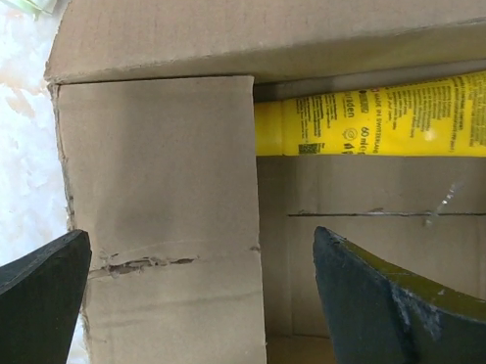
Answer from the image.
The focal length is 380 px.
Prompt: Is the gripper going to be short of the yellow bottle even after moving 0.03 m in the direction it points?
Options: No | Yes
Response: Yes

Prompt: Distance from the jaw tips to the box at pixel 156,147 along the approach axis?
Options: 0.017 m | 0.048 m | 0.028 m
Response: 0.028 m

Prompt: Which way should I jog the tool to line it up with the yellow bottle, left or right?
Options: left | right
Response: right

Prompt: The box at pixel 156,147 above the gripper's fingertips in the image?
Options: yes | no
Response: yes

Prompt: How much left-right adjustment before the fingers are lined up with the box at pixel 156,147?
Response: Left: 0.017 m.

